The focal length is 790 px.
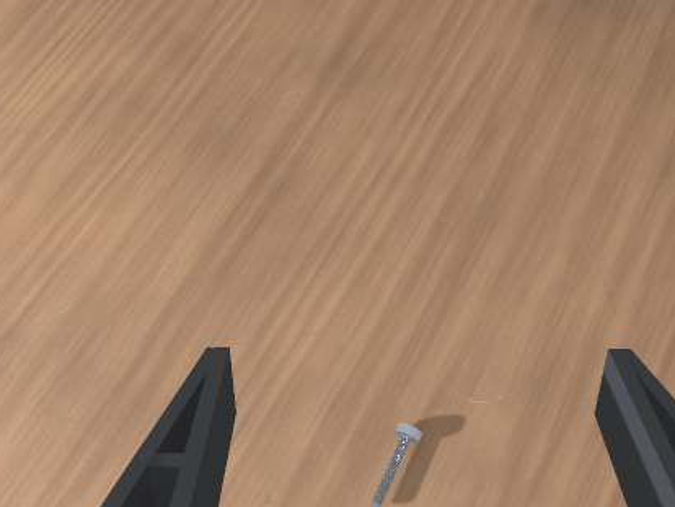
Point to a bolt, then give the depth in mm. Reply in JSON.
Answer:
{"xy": [395, 462], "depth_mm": 213}

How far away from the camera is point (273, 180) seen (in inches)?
10.30

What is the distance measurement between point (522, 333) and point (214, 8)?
0.166 metres

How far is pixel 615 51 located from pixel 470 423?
0.479 feet

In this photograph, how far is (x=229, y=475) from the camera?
0.219 meters

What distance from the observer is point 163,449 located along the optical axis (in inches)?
4.45

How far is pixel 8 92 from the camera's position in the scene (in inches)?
11.21

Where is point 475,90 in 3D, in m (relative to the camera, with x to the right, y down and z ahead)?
(0.048, -0.057, 0.274)

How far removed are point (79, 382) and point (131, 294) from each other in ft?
0.100

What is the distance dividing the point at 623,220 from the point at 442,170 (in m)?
0.060

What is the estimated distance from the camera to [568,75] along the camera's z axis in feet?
0.900

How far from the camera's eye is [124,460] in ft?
0.729

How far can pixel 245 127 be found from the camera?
27.2 cm

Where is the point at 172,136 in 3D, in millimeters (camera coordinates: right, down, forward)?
(-56, -40, 272)

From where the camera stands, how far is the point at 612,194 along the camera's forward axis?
0.252 meters
